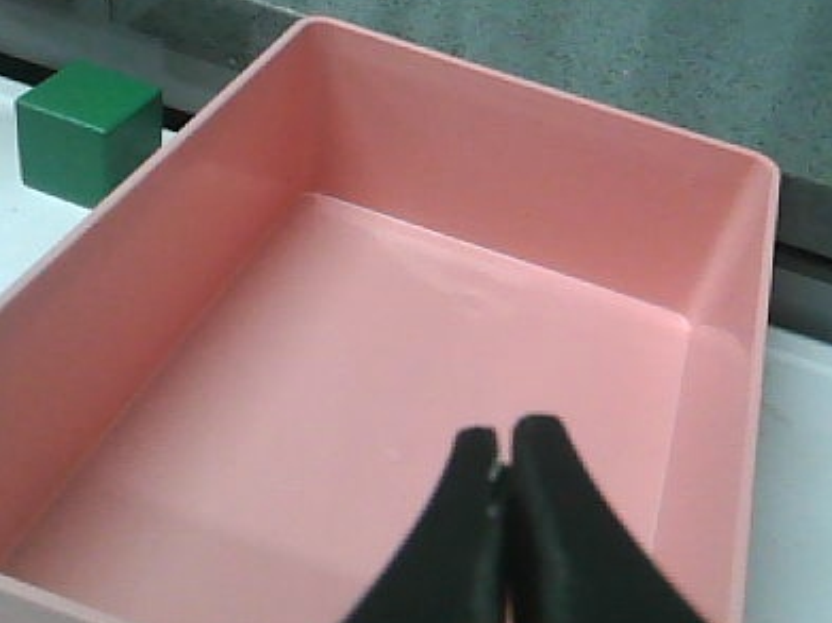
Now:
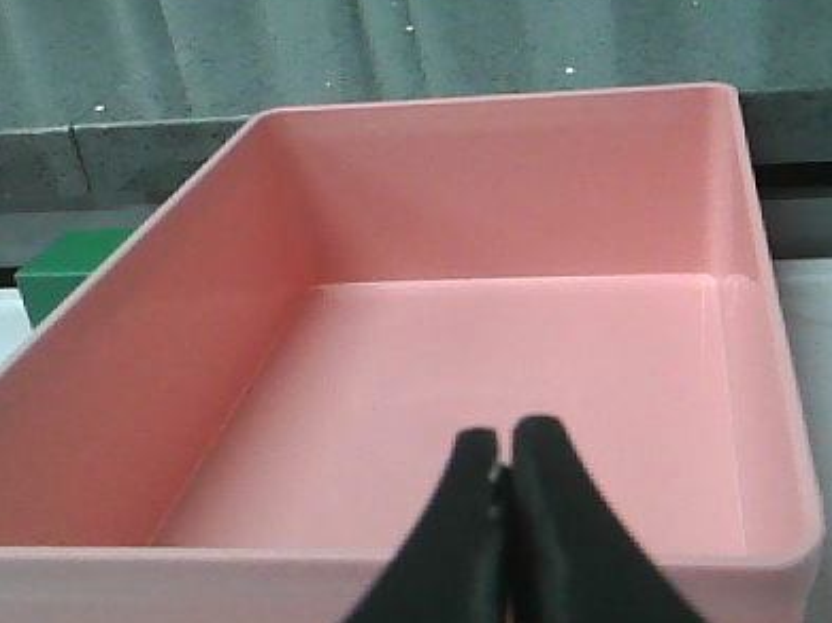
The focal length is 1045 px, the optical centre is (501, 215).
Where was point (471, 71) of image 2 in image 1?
[529, 28]
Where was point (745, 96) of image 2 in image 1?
[786, 178]
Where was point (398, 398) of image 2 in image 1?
[360, 364]
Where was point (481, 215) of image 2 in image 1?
[492, 190]
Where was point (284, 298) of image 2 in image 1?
[276, 208]
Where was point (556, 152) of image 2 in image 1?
[586, 161]
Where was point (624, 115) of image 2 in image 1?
[664, 153]
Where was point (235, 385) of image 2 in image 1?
[207, 298]
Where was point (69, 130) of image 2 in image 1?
out of view
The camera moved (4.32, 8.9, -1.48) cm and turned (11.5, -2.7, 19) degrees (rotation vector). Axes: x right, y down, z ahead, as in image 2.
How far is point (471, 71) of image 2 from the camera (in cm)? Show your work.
Match in image 1: (529, 28)
Lens distortion: small
Corrected for the turn = (529, 28) rotated by (-11.5, 2.7, -19) degrees = (549, 229)
Parallax in y = 229 - 71 = 158 px
Pixels from centre = 229 - 215 = 14 px
Depth = (focal length * move down - pixels from centre * move ahead) / parallax = (1045 * 8.9 - 14 * (-1.48)) / 158 = (9300.5 - (-20.72)) / 158 = 9321.22 / 158 = 59.0 cm
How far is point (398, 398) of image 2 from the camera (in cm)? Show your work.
Match in image 1: (360, 364)
Lens distortion: small
Corrected for the turn = (360, 364) rotated by (-11.5, 2.7, -19) degrees = (497, 615)
Parallax in y = 615 - 398 = 217 px
Pixels from centre = 615 - 215 = 400 px
Depth = (focal length * move down - pixels from centre * move ahead) / parallax = (1045 * 8.9 - 400 * (-1.48)) / 217 = (9300.5 - (-592)) / 217 = 9892.5 / 217 = 45.6 cm
